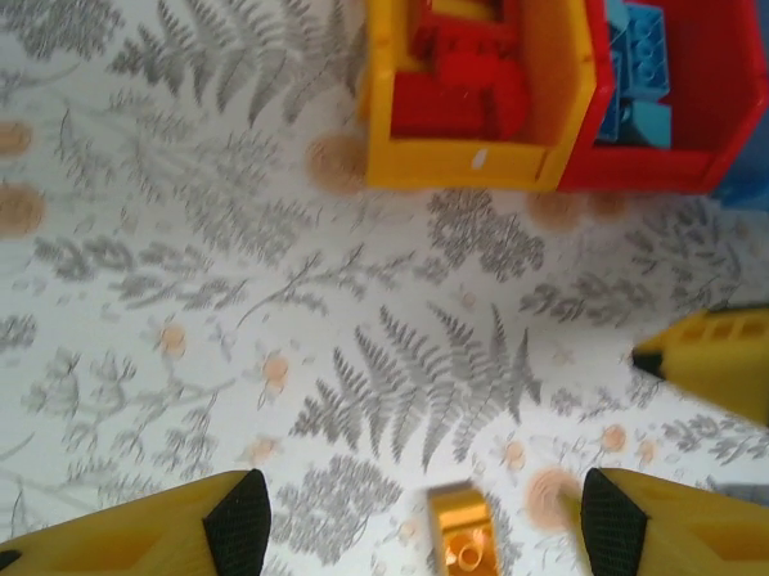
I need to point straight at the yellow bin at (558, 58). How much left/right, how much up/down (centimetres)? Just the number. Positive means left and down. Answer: -7.9, -7.7
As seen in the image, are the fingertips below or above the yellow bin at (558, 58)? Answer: below
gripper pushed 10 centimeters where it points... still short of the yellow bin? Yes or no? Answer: yes
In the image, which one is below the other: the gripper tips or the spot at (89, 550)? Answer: the spot at (89, 550)
